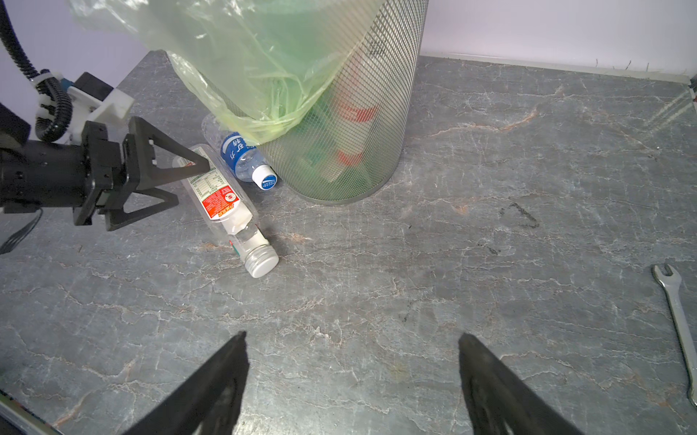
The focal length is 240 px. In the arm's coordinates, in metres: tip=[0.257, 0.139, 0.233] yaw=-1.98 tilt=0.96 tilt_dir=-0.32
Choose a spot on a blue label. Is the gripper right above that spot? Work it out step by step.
Blue label: pixel (243, 158)
Spot straight below the gripper: (378, 351)
Error right in the image ≈ -0.187 m
Error up in the image ≈ 0.233 m
Image right, in the arm's axes = (cos(yaw), sin(yaw)) = (cos(-1.98), sin(-1.98)) = (-0.398, -0.917)
Image up, in the arm's axes = (-sin(yaw), cos(yaw)) = (0.917, -0.398)
Move = error right · image right + error up · image up = -0.187 · (-0.398, -0.917) + 0.233 · (0.917, -0.398) = (0.288, 0.079) m
Goal = tip + move = (0.257, 0.139) + (0.288, 0.079) = (0.545, 0.218) m
Distance to move = √(0.288² + 0.079²) = 0.299 m
Lined up (within 0.02 m)? 0.299 ≥ 0.02, so no
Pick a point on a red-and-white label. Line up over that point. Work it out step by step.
Red-and-white label: pixel (222, 203)
Spot straight below the gripper: (378, 351)
Error right in the image ≈ -0.199 m
Error up in the image ≈ 0.159 m
Image right, in the arm's axes = (cos(yaw), sin(yaw)) = (cos(-1.98), sin(-1.98)) = (-0.398, -0.917)
Image up, in the arm's axes = (-sin(yaw), cos(yaw)) = (0.917, -0.398)
Move = error right · image right + error up · image up = -0.199 · (-0.398, -0.917) + 0.159 · (0.917, -0.398) = (0.225, 0.119) m
Goal = tip + move = (0.257, 0.139) + (0.225, 0.119) = (0.482, 0.258) m
Distance to move = √(0.225² + 0.119²) = 0.255 m
Lined up before the move (within 0.02 m)? 0.255 ≥ 0.02, so no
